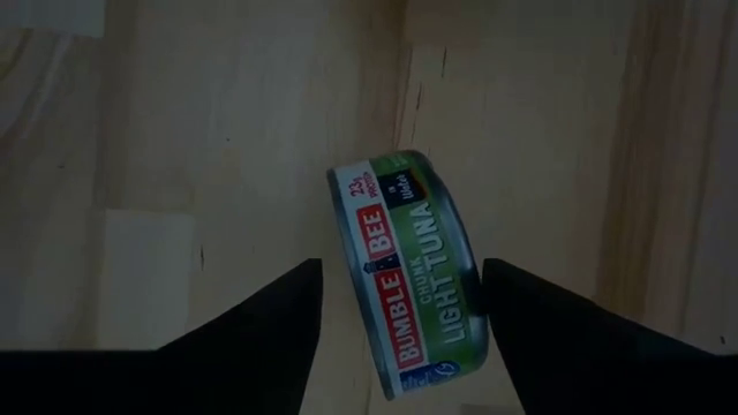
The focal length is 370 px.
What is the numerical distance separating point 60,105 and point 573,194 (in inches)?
9.62

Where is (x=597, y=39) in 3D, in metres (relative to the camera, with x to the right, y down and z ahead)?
(0.110, -0.083, 0.180)

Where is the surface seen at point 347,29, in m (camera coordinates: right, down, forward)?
(-0.011, -0.084, 0.173)

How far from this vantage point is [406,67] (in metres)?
0.176

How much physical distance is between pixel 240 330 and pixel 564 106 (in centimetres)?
18.0

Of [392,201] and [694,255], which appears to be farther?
[694,255]

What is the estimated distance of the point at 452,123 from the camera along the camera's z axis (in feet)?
0.585

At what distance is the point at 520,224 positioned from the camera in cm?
18.2

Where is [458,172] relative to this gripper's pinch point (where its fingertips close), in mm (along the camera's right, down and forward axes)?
(31, -36, 70)

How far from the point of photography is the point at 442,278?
3.85 inches

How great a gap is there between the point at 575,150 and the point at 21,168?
0.260 metres

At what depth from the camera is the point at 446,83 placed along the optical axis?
0.177 meters

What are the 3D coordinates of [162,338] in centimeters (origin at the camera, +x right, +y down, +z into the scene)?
(-9.9, 6.1, 17.6)

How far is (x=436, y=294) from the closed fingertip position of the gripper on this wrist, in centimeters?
1.4

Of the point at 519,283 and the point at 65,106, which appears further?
the point at 65,106

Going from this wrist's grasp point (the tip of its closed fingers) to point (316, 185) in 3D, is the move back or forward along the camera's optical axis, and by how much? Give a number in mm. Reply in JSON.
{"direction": "forward", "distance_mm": 67}

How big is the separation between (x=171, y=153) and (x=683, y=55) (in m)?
0.252

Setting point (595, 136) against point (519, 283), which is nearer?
point (519, 283)

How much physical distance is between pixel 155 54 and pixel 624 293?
25.4cm

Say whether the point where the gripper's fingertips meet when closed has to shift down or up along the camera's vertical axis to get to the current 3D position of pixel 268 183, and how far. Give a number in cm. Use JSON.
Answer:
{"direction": "up", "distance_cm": 3.1}

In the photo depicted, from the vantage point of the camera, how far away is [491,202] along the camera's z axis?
0.181 metres

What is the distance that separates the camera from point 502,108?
0.179m

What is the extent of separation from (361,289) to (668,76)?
0.192m

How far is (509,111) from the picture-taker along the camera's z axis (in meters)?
0.179

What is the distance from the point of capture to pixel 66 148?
16.9 centimetres
